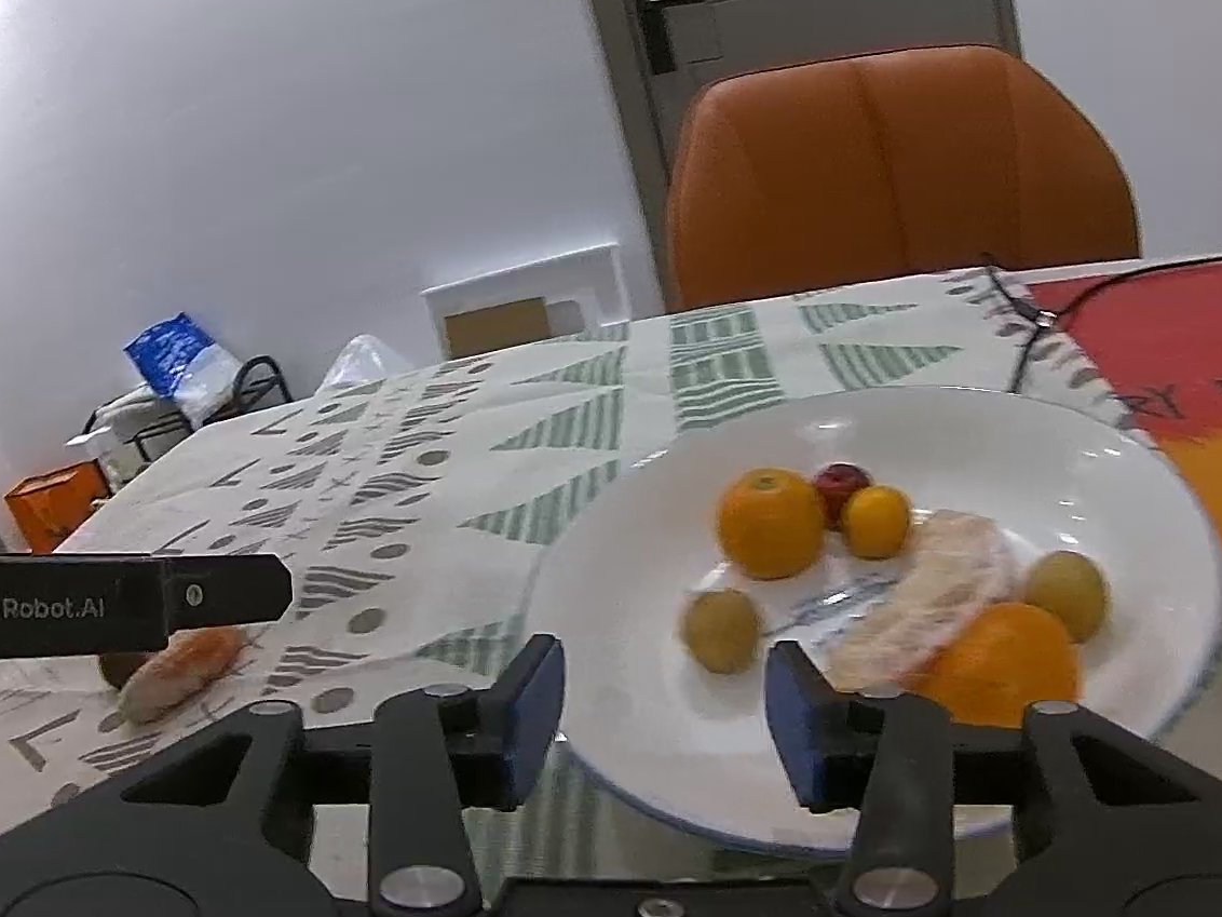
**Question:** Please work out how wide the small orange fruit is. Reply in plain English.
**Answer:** It's about 2.5 cm across.

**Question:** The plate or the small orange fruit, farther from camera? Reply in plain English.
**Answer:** I'd go with the small orange fruit.

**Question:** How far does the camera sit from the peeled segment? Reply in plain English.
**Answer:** Roughly 22.4 cm.

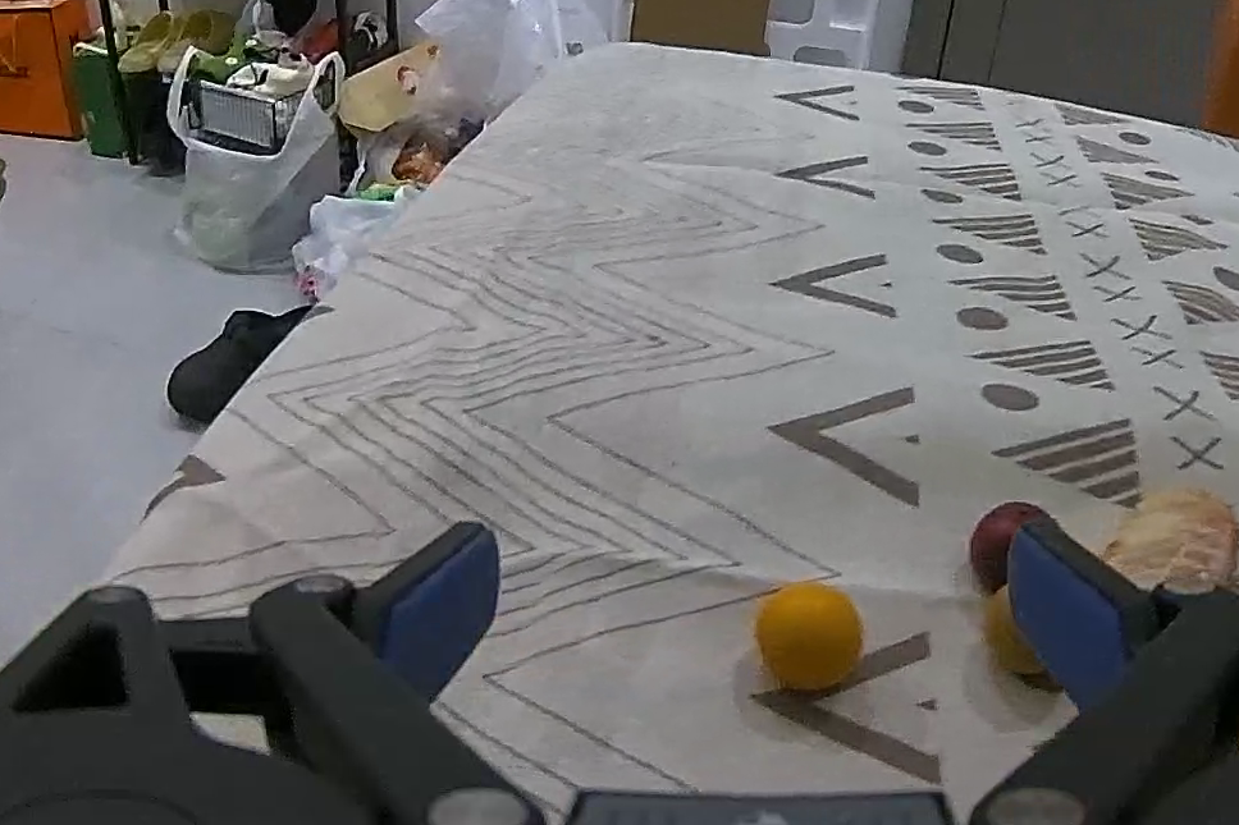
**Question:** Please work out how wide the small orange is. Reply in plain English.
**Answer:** It's about 2.5 cm across.

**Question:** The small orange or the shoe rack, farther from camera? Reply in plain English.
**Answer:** I'd go with the shoe rack.

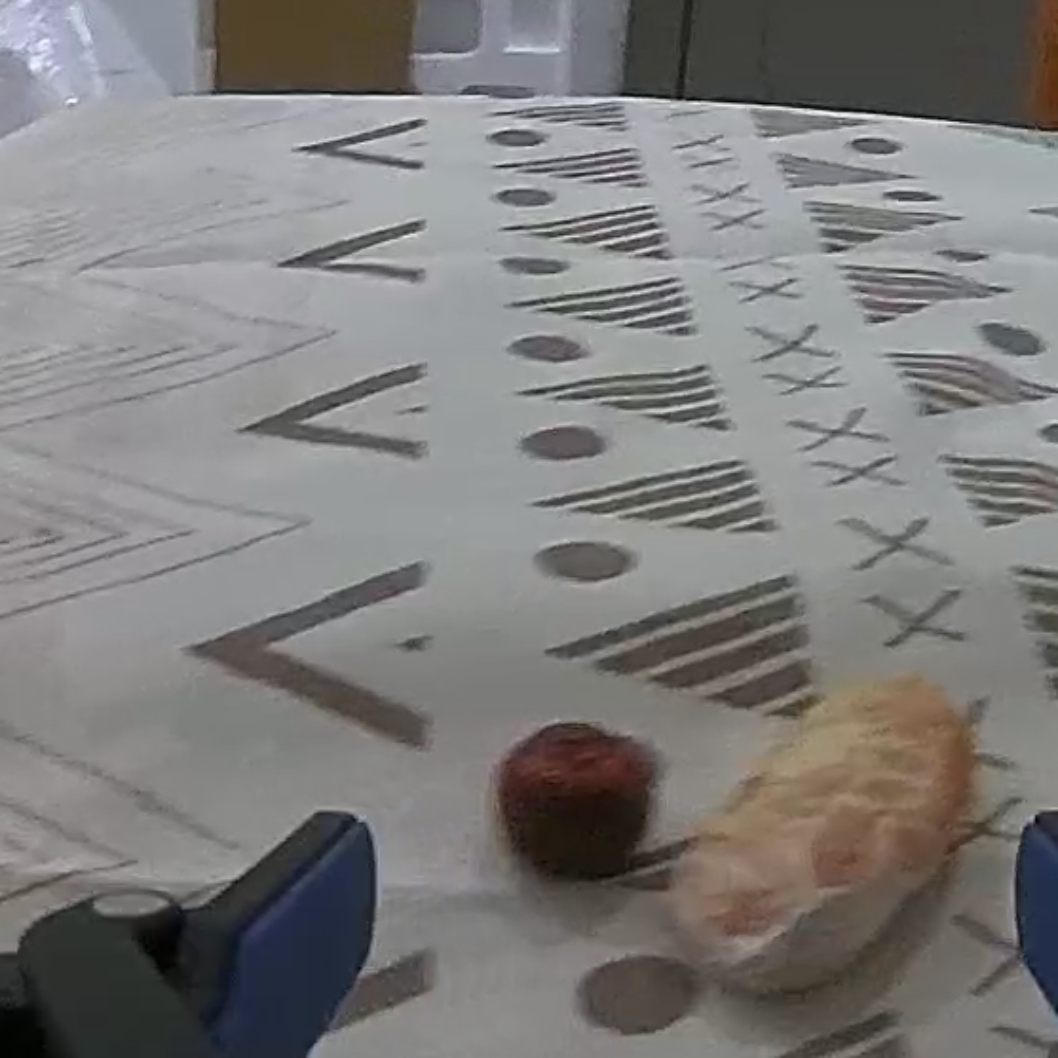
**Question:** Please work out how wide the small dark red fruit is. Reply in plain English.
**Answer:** It's about 2.5 cm across.

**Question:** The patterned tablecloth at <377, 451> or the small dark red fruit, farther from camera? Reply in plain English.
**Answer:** I'd go with the patterned tablecloth.

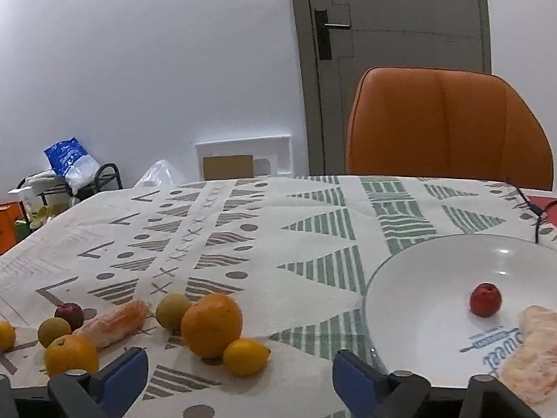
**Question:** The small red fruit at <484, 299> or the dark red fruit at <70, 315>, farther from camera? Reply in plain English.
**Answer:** I'd go with the dark red fruit.

